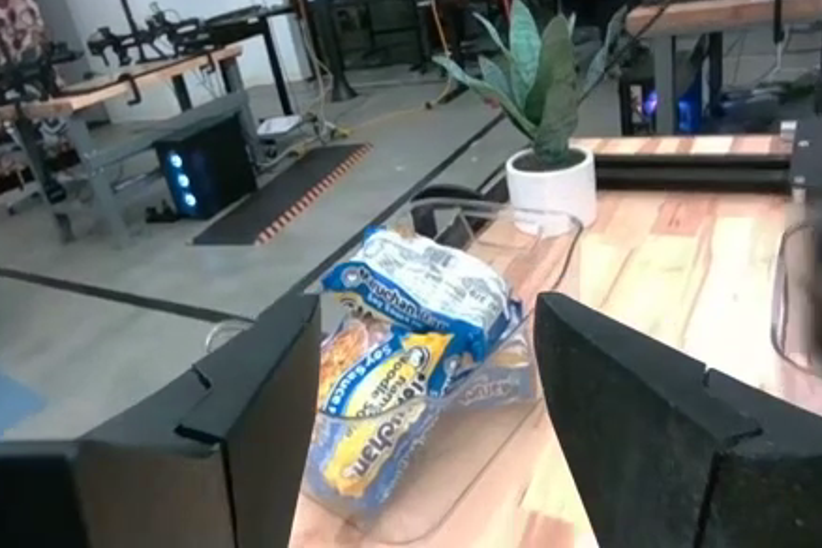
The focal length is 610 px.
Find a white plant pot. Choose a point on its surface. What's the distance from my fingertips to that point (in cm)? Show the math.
Where the fingertips would meet: at (425, 320), depth ≈ 11.0 cm
White plant pot: at (554, 192), depth ≈ 67.1 cm
Forward = object depth − fingertip depth = 67.1 − 11.0 = 56.1 cm
Right of the fingertips ≈ 19.4 cm
Down from the fingertips ≈ -4.3 cm
Distance = √(forward² + right² + down²) = √(56.1² + 19.4² + (-4.3)²) = 59.5 cm
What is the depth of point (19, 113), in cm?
332.7
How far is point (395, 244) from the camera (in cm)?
49.4
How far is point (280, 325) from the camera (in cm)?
9.1
